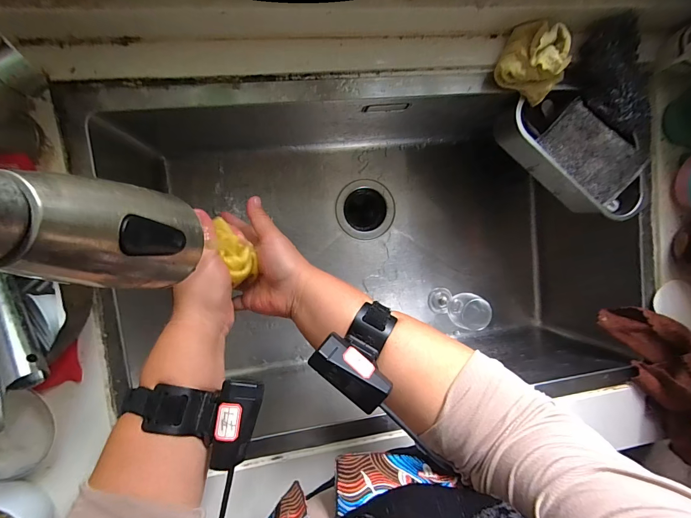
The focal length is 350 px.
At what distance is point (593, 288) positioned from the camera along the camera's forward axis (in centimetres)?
59.2

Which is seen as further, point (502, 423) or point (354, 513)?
point (502, 423)

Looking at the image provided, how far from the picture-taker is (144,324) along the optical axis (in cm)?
41.4

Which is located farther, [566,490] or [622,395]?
[622,395]

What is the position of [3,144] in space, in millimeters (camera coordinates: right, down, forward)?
(-307, -103, 313)

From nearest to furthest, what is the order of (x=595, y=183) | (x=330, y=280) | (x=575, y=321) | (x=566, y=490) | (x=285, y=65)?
(x=566, y=490)
(x=330, y=280)
(x=285, y=65)
(x=595, y=183)
(x=575, y=321)

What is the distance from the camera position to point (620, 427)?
50.4cm

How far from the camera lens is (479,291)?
67.7 centimetres

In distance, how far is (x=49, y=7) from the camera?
313mm

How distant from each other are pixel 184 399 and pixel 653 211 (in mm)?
623

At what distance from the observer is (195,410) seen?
11.47 inches

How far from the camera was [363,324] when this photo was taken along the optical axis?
1.052 feet

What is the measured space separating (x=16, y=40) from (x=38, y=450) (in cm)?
41.7

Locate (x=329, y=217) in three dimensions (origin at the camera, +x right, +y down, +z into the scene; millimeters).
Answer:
(-28, -75, 632)

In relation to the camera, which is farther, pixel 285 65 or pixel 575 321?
pixel 575 321

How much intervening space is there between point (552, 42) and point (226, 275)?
43.6 cm

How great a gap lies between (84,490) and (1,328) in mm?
150

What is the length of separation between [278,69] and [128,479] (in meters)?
0.407

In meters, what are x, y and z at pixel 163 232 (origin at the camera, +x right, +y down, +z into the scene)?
(-0.081, -0.012, 0.156)

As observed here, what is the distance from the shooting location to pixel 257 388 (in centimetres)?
30.5

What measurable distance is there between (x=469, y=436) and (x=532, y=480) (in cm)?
5.5

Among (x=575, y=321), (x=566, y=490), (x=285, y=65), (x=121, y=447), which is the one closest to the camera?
(x=566, y=490)

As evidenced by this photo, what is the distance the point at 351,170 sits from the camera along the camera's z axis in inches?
24.41
